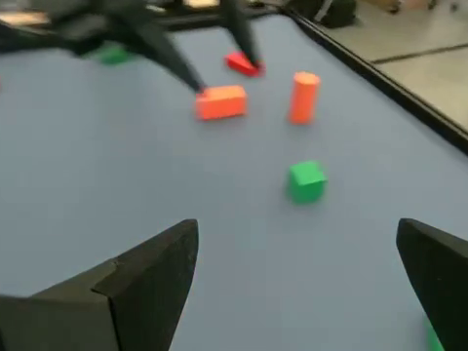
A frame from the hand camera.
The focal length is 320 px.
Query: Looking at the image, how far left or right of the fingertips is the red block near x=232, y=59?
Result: left: 0.068 m
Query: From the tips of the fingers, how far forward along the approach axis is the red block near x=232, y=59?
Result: 0.436 m
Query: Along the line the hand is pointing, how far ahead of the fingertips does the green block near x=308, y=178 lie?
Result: 0.199 m
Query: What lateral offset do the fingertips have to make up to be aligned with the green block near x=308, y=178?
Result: right: 0.030 m
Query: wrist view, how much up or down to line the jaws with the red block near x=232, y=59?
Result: up: 0.054 m
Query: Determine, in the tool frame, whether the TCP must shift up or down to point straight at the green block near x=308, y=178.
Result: down
